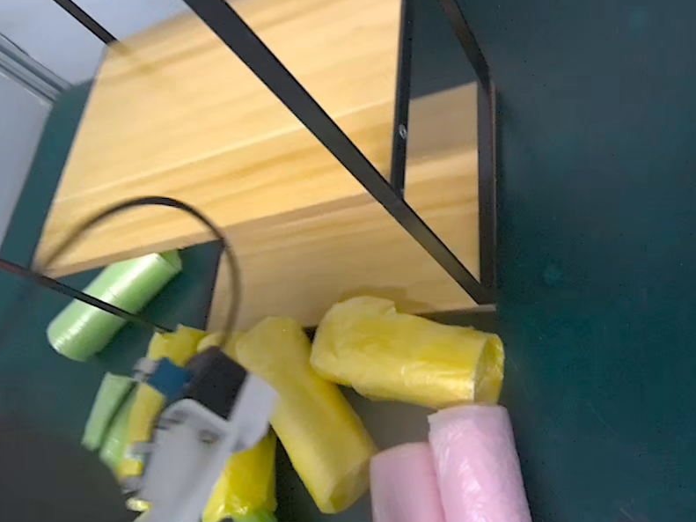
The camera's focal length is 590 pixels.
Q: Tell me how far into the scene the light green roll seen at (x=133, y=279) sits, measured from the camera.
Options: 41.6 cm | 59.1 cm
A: 59.1 cm
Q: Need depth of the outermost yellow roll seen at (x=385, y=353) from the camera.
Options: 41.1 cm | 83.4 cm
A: 41.1 cm
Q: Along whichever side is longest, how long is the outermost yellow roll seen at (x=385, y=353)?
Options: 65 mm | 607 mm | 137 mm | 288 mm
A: 137 mm
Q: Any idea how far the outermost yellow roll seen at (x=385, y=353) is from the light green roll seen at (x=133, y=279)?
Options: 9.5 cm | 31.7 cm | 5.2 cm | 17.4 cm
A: 31.7 cm
